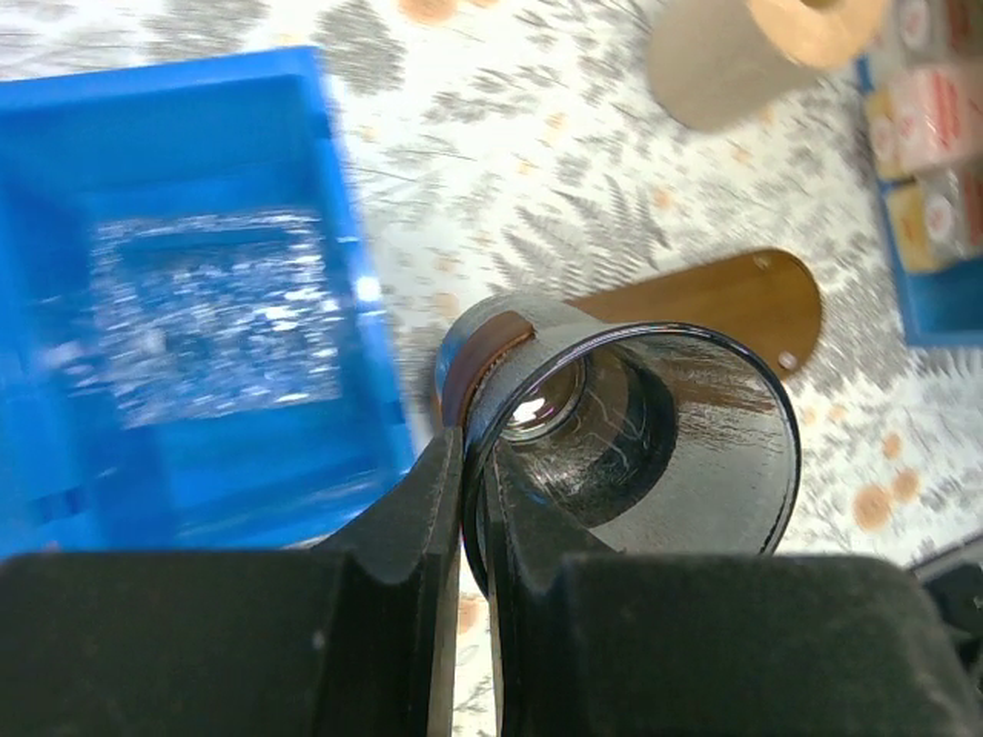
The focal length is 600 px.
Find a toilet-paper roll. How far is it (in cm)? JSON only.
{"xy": [725, 57], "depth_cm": 37.0}
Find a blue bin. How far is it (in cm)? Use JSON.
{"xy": [200, 387], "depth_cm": 28.9}
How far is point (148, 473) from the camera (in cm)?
33.2
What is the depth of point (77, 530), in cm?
25.0
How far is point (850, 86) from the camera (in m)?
0.487
